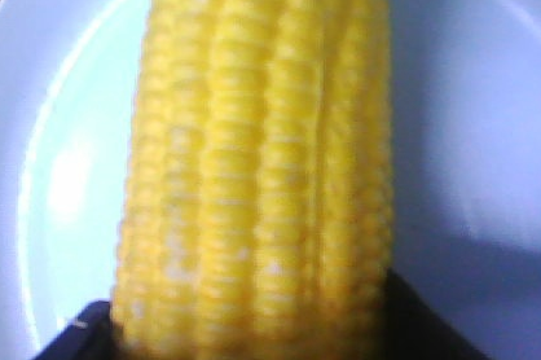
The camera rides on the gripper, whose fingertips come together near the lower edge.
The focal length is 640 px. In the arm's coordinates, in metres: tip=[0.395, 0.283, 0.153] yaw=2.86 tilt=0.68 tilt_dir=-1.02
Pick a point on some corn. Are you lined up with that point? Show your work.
Corn: pixel (256, 197)
Where the gripper would land, going straight down: (255, 343)
Error right in the image ≈ 0.013 m
Error up in the image ≈ 0.026 m
Image right, in the arm's axes = (cos(yaw), sin(yaw)) = (cos(2.86), sin(2.86)) = (-0.961, 0.278)
Image up, in the arm's axes = (-sin(yaw), cos(yaw)) = (-0.278, -0.961)
Move = error right × image right + error up × image up = 0.013 × (-0.961, 0.278) + 0.026 × (-0.278, -0.961) = (-0.020, -0.021) m
Goal = tip + move = (0.395, 0.283) + (-0.020, -0.021) = (0.375, 0.262) m
Length of the move = √((-0.020)² + (-0.021)²) = 0.029 m
Lined up (within 0.02 m)? 0.029 ≥ 0.02, so no
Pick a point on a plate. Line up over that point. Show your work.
Plate: pixel (502, 79)
Where the gripper would land, going straight down: (255, 343)
Error right in the image ≈ 0.040 m
Error up in the image ≈ 0.048 m
Image right, in the arm's axes = (cos(yaw), sin(yaw)) = (cos(2.86), sin(2.86)) = (-0.961, 0.278)
Image up, in the arm's axes = (-sin(yaw), cos(yaw)) = (-0.278, -0.961)
Move = error right × image right + error up × image up = 0.040 × (-0.961, 0.278) + 0.048 × (-0.278, -0.961) = (-0.052, -0.035) m
Goal = tip + move = (0.395, 0.283) + (-0.052, -0.035) = (0.343, 0.248) m
Length of the move = √((-0.052)² + (-0.035)²) = 0.063 m
Lined up before the move (within 0.02 m)? 0.063 ≥ 0.02, so no
